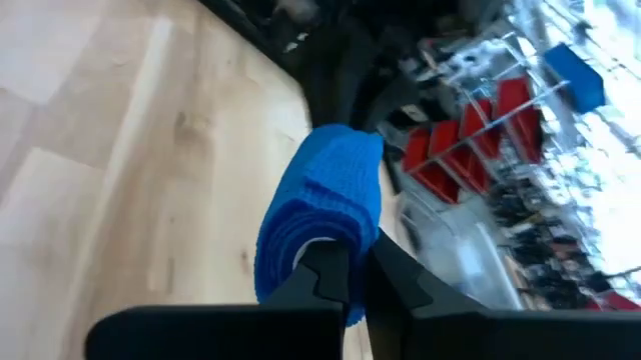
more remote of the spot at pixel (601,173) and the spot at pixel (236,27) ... spot at pixel (601,173)
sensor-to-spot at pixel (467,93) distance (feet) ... 10.2
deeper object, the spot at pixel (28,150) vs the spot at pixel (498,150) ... spot at pixel (498,150)
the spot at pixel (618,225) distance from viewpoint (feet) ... 11.7
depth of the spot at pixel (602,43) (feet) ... 10.7
